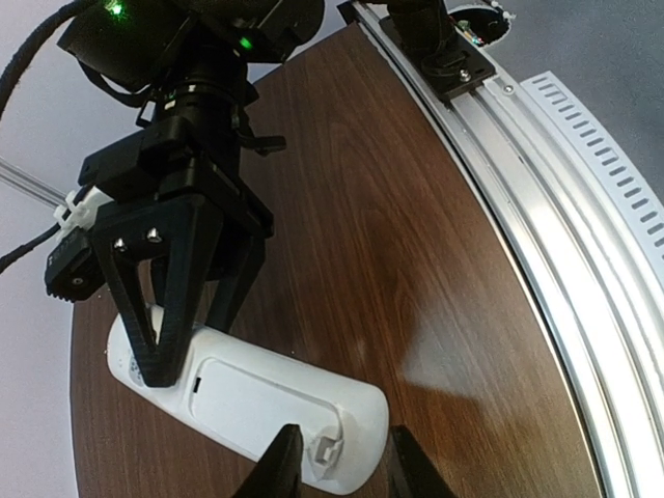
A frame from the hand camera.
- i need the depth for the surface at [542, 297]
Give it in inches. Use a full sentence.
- Along the camera's viewing axis, the surface at [542, 297] is 8.7 in out.
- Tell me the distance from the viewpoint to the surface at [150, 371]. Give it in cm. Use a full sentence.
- The z-distance from the camera to the surface at [150, 371] is 12.4 cm.
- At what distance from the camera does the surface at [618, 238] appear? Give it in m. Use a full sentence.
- Seen from the camera, the surface at [618, 238] lies at a depth of 0.203 m.
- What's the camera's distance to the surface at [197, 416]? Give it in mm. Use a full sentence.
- In this image, the depth of the surface at [197, 416] is roughly 121 mm.
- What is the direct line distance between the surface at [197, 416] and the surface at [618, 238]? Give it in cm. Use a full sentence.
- Measured point to point, the surface at [197, 416] and the surface at [618, 238] are 28.7 cm apart.
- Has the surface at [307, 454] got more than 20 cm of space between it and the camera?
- No
